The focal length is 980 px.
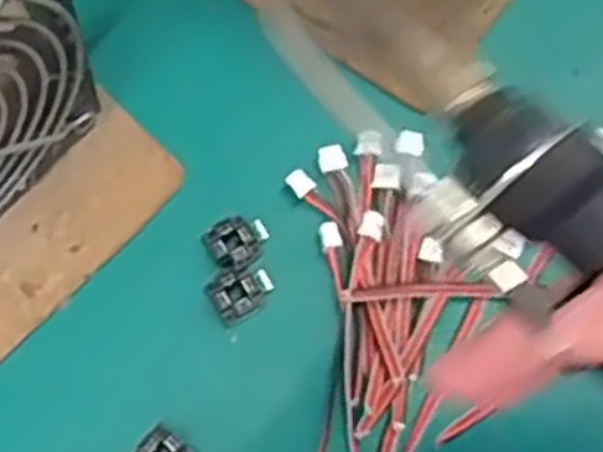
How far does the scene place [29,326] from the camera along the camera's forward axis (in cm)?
28.8

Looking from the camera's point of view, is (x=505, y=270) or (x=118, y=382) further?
(x=118, y=382)

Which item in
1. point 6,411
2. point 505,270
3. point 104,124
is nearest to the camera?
point 505,270

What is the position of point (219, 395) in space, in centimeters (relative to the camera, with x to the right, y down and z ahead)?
(-2.4, 5.0, 29.0)

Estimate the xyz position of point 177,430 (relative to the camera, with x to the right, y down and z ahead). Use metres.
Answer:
(-0.036, 0.060, 0.287)

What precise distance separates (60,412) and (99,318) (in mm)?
30

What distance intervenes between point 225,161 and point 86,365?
77 millimetres

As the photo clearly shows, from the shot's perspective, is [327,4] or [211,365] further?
[327,4]

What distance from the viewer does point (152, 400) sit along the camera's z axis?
0.288 meters

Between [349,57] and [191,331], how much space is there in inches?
4.08

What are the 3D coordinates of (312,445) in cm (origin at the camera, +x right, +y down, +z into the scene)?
(0.3, 6.3, 28.7)

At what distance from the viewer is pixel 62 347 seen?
0.289 meters

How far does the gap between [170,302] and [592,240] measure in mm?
150

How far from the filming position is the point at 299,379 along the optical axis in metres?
0.291

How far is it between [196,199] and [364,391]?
0.255 ft

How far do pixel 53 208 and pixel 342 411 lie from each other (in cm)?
10.7

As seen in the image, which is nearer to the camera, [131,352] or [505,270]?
[505,270]

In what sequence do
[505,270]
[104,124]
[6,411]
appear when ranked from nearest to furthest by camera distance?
[505,270] → [6,411] → [104,124]

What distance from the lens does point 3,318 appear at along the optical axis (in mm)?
287

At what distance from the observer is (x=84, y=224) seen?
0.986 ft

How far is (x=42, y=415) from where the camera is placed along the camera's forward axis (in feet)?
0.926

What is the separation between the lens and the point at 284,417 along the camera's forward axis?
28.9cm

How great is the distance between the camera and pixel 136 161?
0.308m
